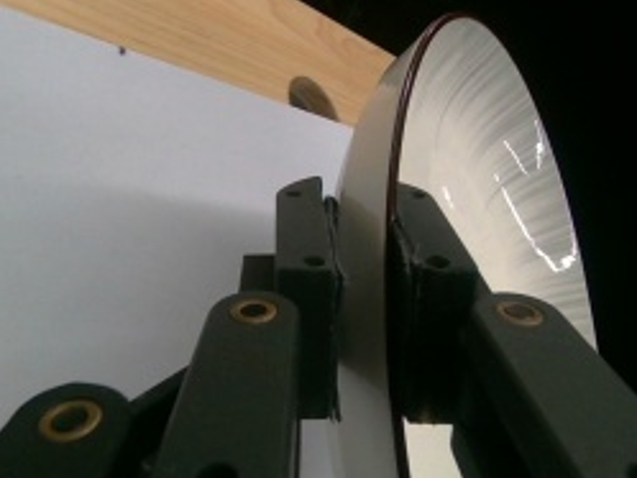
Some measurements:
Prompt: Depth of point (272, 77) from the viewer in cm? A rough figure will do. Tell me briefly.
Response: About 30 centimeters.

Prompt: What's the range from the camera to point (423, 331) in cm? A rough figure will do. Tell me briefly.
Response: About 8 centimeters from the camera.

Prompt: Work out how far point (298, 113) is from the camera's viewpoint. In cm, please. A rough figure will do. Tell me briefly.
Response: Somewhere near 28 centimeters.

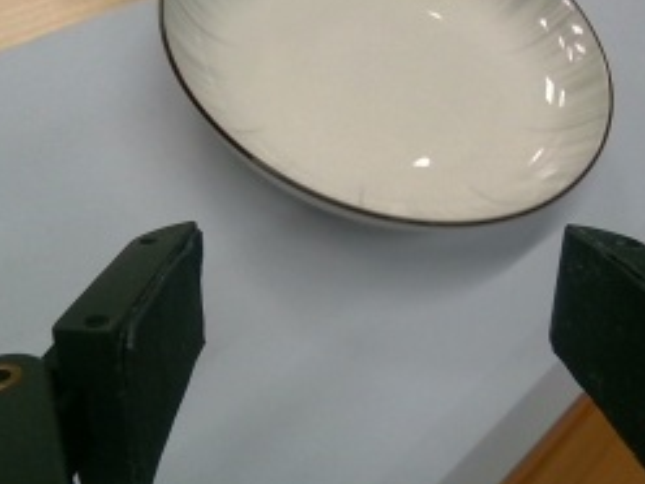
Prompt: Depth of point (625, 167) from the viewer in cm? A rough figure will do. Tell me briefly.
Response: About 25 centimeters.

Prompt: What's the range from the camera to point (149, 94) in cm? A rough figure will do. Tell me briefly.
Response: About 22 centimeters from the camera.

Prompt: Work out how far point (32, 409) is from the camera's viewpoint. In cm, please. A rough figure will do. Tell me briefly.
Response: Somewhere near 6 centimeters.

